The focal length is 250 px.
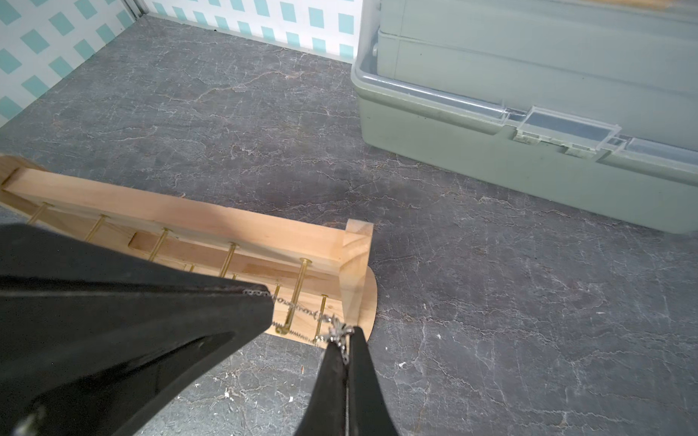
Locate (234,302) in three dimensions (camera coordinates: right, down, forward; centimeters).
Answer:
(-4.1, 2.8, 9.1)

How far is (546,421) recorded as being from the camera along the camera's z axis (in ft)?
0.80

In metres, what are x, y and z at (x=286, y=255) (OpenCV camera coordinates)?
(-0.032, 0.018, 0.131)

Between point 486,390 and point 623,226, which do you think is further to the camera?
point 623,226

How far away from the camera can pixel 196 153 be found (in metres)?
0.38

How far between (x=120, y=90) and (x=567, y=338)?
0.75 meters

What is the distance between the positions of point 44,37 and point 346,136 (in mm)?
635

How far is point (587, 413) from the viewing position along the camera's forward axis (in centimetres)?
24.5

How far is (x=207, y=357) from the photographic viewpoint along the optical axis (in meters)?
0.09

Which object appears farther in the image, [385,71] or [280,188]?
[280,188]

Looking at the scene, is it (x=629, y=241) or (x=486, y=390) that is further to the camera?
(x=629, y=241)

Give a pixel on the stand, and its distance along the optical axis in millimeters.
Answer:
(262, 234), 128 millimeters

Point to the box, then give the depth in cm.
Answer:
(478, 163), 31.2 cm

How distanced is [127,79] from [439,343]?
0.66 m

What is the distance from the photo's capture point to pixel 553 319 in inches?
10.95

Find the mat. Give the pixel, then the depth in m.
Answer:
[498, 303], 0.285 m

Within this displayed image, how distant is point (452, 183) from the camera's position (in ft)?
1.14

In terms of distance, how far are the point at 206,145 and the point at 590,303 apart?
0.53 meters

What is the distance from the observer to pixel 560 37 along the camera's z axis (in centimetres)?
20.4

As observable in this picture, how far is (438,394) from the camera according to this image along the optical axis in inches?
9.92
